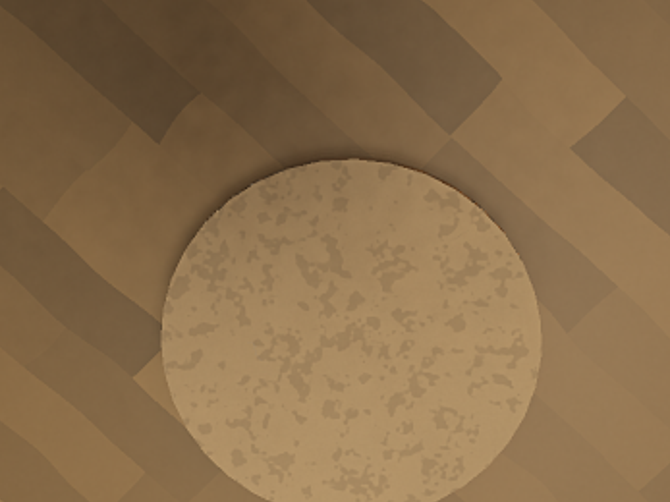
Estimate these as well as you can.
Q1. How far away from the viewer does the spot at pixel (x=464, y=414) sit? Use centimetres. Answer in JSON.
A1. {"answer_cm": 24.6}

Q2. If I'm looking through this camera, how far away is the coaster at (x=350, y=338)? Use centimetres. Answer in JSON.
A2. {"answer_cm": 24.2}

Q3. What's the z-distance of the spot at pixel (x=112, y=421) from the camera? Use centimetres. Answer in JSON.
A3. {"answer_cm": 25.3}

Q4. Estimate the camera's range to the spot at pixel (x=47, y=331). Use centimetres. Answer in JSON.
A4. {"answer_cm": 24.8}

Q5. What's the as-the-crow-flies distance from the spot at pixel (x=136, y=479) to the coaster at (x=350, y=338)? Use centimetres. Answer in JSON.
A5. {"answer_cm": 6.7}

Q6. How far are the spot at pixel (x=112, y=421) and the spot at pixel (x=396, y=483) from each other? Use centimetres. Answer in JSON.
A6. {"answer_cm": 7.2}

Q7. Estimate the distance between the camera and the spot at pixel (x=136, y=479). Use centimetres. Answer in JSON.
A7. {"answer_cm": 25.7}

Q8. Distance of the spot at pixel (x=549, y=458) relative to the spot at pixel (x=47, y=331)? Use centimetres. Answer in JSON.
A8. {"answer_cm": 12.7}

